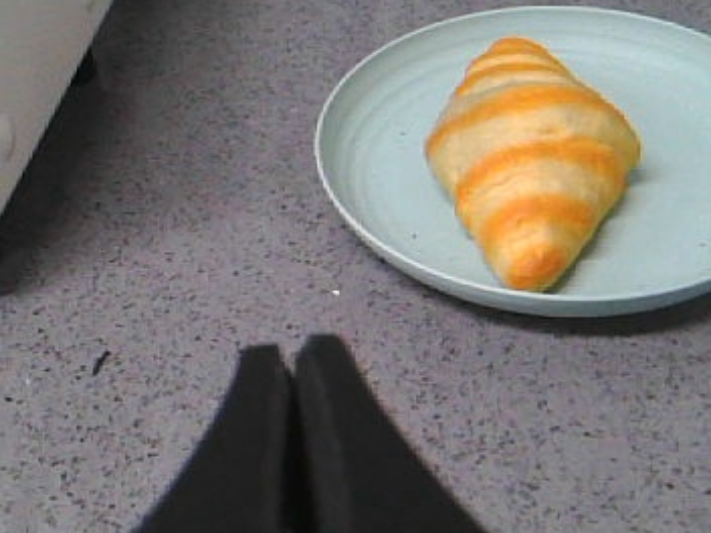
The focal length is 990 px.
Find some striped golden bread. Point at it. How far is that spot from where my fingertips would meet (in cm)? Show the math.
Where the fingertips would meet: pixel (304, 414), depth ≈ 11.7 cm
Striped golden bread: pixel (530, 152), depth ≈ 37.6 cm
Ahead = object depth - fingertip depth = 37.6 - 11.7 = 25.9 cm
Right of the fingertips ≈ 8.7 cm
Down from the fingertips ≈ -3.0 cm
Straight-line distance = sqrt(ahead^2 + right^2 + down^2) = sqrt(25.9^2 + 8.7^2 + (-3.0)^2) = 27.5 cm
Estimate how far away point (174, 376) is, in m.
0.366
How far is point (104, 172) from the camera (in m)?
0.470
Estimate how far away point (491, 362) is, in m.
0.353
